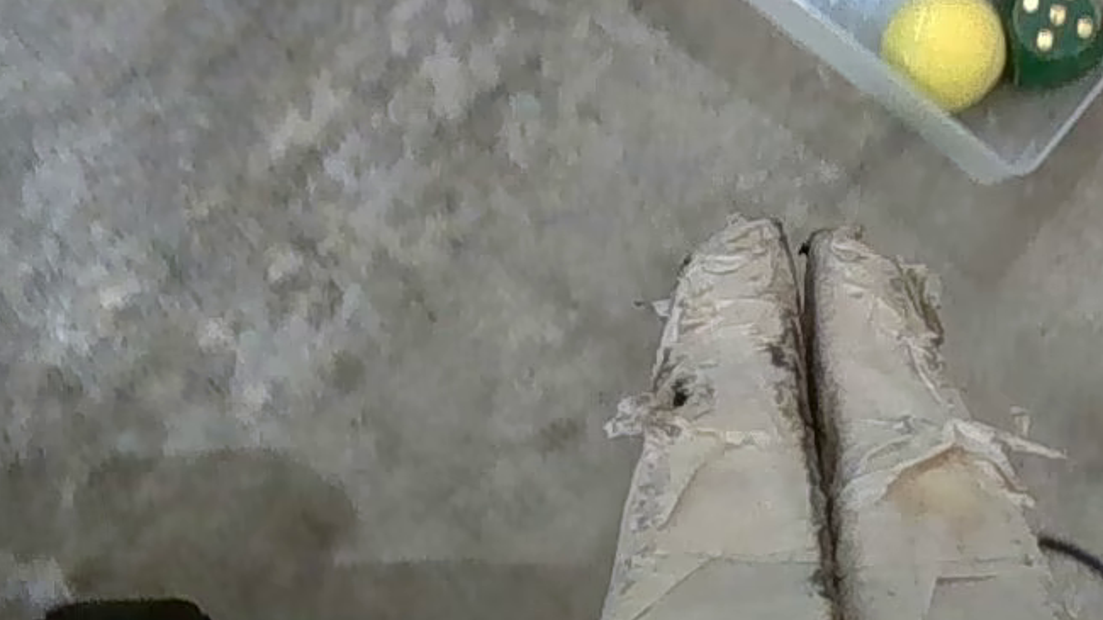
The physical width of the ball located at [942, 45] comes out to 2.5 inches.
Seen from the camera, the dark green die lies at a depth of 22.1 inches.
The dark green die located at [1056, 14] lies at a distance from the ball located at [942, 45] of about 2.4 inches.
